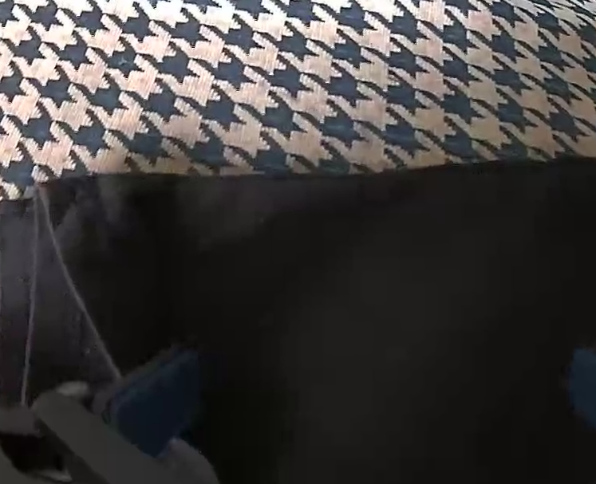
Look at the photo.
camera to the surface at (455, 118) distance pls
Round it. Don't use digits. Twenty-four centimetres.
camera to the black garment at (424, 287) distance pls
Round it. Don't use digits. Nineteen centimetres.
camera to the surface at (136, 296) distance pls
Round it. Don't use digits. Eighteen centimetres.
